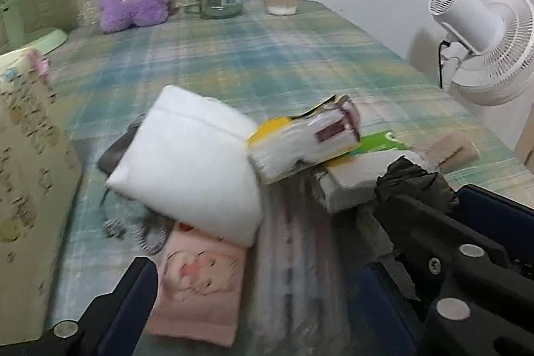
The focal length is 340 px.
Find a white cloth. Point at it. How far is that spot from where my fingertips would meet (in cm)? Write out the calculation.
Where the fingertips would meet: pixel (254, 262), depth: about 13.1 cm
White cloth: pixel (186, 166), depth: about 14.4 cm
Forward = object depth - fingertip depth = 14.4 - 13.1 = 1.3 cm
Right of the fingertips: about -3.0 cm
Down from the fingertips: about -3.9 cm
Straight-line distance = sqrt(forward^2 + right^2 + down^2) = sqrt(1.3^2 + (-3.0)^2 + (-3.9)^2) = 5.1 cm
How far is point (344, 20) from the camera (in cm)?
50.4
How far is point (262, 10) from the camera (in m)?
0.56
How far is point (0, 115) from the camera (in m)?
0.11
